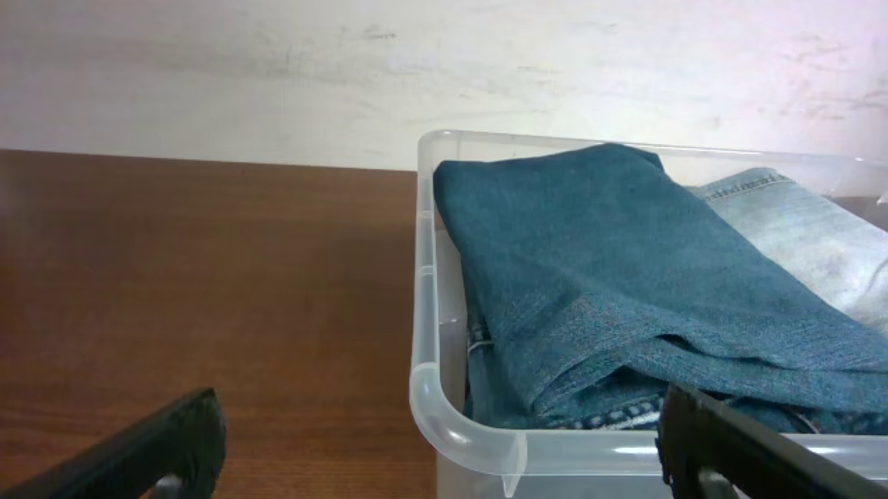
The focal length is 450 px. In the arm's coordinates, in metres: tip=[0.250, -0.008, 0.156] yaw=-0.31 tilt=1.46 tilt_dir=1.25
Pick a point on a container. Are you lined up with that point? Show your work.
Container: pixel (497, 463)
Spot straight below the gripper: below the picture
Offset right in the picture ~ 0.019 m
Offset up in the picture ~ 0.013 m
Picture right, in the arm's axes = (cos(yaw), sin(yaw)) = (cos(-0.31), sin(-0.31)) = (0.952, -0.305)
Picture up, in the arm's axes = (-sin(yaw), cos(yaw)) = (0.305, 0.952)
Move = offset right * picture right + offset up * picture up = 0.019 * (0.952, -0.305) + 0.013 * (0.305, 0.952) = (0.022, 0.007) m
Target = tip + move = (0.250, -0.008) + (0.022, 0.007) = (0.272, -0.001) m
Length of the move = sqrt(0.022**2 + 0.007**2) = 0.023 m
Lined up (within 0.02 m)? 0.023 >= 0.02, so no
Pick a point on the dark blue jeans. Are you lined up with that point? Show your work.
Dark blue jeans: pixel (731, 337)
Spot straight below the gripper: below the picture
Offset right in the picture ~ 0.121 m
Offset up in the picture ~ 0.074 m
Picture right, in the arm's axes = (cos(yaw), sin(yaw)) = (cos(-0.31), sin(-0.31)) = (0.952, -0.305)
Picture up, in the arm's axes = (-sin(yaw), cos(yaw)) = (0.305, 0.952)
Move = offset right * picture right + offset up * picture up = 0.121 * (0.952, -0.305) + 0.074 * (0.305, 0.952) = (0.138, 0.034) m
Target = tip + move = (0.250, -0.008) + (0.138, 0.034) = (0.388, 0.026) m
Length of the move = sqrt(0.138**2 + 0.034**2) = 0.142 m
Lined up (within 0.02 m)? 0.142 >= 0.02, so no
